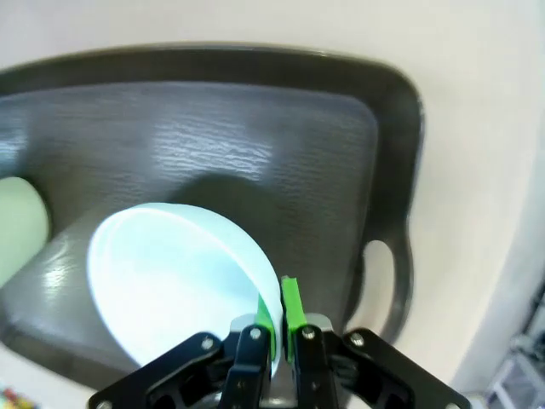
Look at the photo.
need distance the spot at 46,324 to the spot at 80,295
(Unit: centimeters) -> 8.1 cm
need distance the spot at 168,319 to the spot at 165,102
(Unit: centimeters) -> 12.5 cm
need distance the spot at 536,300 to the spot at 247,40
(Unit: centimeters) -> 189.1 cm
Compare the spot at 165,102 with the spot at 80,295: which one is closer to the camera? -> the spot at 165,102
